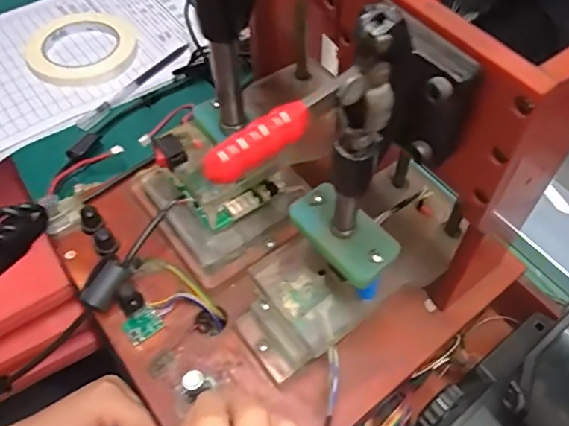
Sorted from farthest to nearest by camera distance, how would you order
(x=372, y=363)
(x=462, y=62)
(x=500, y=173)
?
1. (x=372, y=363)
2. (x=500, y=173)
3. (x=462, y=62)

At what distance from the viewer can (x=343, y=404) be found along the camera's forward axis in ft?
1.034

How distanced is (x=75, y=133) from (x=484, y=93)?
0.452m

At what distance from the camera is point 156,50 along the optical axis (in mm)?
587

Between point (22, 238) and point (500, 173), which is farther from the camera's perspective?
point (22, 238)

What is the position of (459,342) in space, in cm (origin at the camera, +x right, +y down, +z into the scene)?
(12.7, 9.4, 36.5)

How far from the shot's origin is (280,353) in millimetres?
320

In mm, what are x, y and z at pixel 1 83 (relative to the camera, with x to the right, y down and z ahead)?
(-287, -134, 565)

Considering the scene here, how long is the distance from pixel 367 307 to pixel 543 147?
0.464ft

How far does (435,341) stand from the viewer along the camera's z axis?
334 mm

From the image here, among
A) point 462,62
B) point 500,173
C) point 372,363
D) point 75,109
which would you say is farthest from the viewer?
point 75,109

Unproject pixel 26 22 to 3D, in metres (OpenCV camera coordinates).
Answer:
(-0.295, -0.222, 0.632)

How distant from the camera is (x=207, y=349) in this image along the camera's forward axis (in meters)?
0.337

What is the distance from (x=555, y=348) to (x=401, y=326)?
0.099 m

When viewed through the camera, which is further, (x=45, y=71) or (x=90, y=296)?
(x=45, y=71)

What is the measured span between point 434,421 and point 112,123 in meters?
0.406

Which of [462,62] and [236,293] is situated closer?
[462,62]

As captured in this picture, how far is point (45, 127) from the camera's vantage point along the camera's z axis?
20.94 inches

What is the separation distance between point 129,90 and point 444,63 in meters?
0.437

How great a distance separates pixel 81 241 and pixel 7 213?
53 mm

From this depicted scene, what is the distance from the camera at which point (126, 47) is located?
1.914ft

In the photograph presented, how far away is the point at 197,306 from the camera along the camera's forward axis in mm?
352

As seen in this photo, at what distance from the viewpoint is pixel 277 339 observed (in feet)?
1.059
